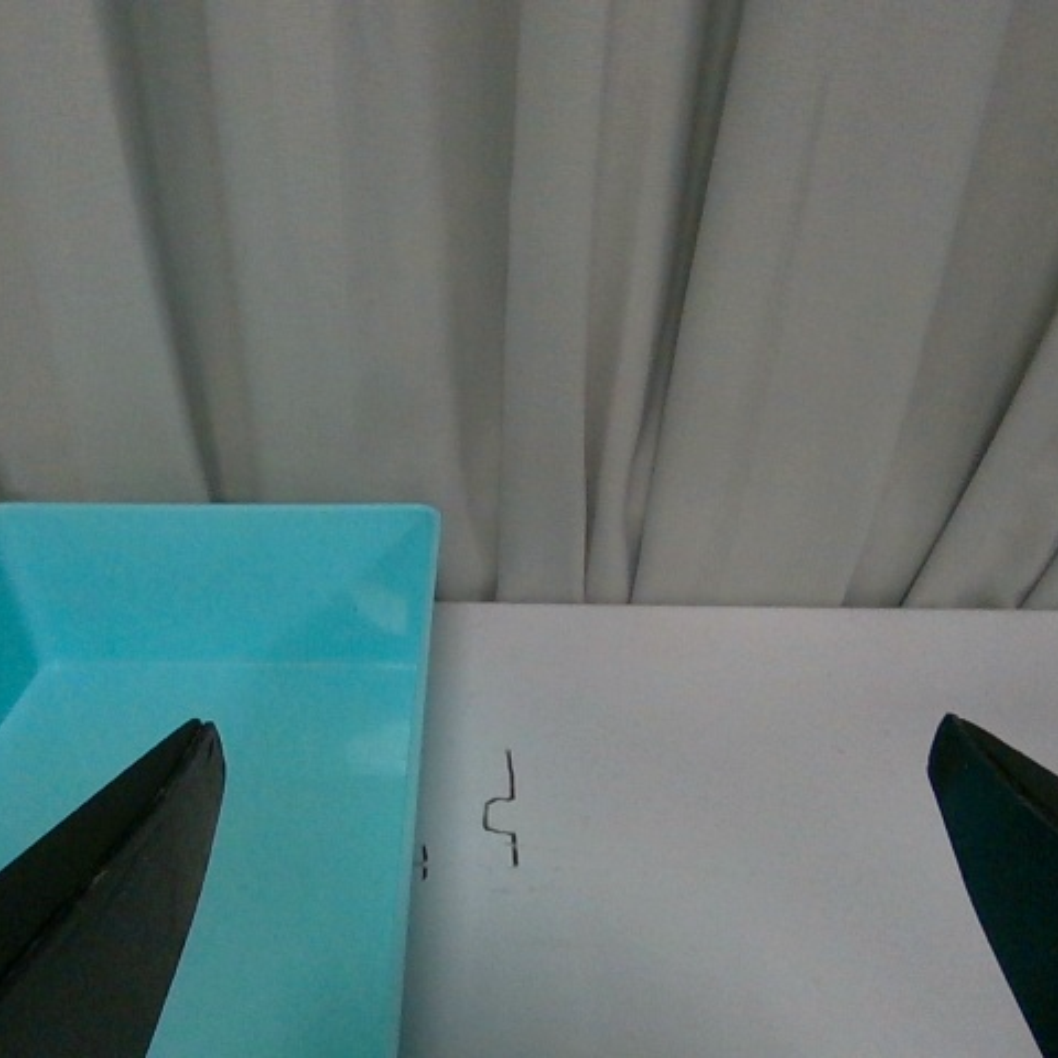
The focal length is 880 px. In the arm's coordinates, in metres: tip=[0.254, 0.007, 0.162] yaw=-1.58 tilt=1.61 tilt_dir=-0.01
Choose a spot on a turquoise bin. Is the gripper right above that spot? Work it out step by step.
Turquoise bin: at (45, 728)
Spot straight below the gripper: below the picture
Gap right in the picture ≈ -0.237 m
Gap up in the picture ≈ 0.283 m
Picture right, in the arm's axes = (cos(yaw), sin(yaw)) = (cos(-1.58), sin(-1.58)) = (-0.009, -1.000)
Picture up, in the arm's axes = (-sin(yaw), cos(yaw)) = (1.000, -0.009)
Move = gap right × picture right + gap up × picture up = -0.237 × (-0.009, -1.000) + 0.283 × (1.000, -0.009) = (0.285, 0.234) m
Target = tip + move = (0.254, 0.007) + (0.285, 0.234) = (0.539, 0.241) m
Distance to move = √(0.285² + 0.234²) = 0.369 m
Lined up (within 0.02 m)? 0.369 ≥ 0.02, so no
